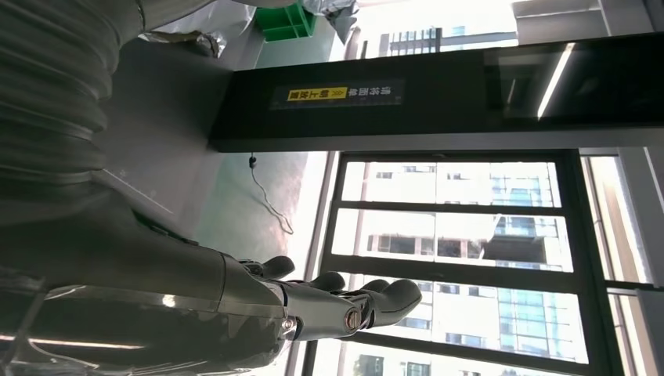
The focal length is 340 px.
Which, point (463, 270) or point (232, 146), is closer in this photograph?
point (232, 146)

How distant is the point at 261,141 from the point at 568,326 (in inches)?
121.93

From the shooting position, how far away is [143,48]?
15.84 inches

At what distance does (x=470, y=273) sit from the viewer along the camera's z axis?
298.5cm

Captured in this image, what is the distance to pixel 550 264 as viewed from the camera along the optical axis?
2.88 meters

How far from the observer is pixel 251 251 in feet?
2.34

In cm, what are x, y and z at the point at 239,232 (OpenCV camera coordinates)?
(-18.2, 7.9, 66.5)

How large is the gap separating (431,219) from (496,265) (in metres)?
0.72

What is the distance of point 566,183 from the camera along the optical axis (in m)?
3.21

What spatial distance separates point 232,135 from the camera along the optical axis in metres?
0.51

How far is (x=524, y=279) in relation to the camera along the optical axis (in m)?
2.86

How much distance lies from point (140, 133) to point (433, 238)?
316.2 cm

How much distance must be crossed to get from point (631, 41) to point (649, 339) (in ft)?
10.25

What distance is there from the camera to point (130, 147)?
15.22 inches

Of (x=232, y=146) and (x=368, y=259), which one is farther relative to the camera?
(x=368, y=259)

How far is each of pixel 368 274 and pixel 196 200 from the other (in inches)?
113.08

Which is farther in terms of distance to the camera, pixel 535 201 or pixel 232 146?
pixel 535 201

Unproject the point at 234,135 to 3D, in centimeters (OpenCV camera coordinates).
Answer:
(-14.7, -8.5, 51.1)

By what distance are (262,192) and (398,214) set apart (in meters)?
2.88

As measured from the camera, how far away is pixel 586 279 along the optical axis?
2742 millimetres

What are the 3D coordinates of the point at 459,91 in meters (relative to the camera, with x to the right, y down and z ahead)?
(0.169, -0.133, 0.444)
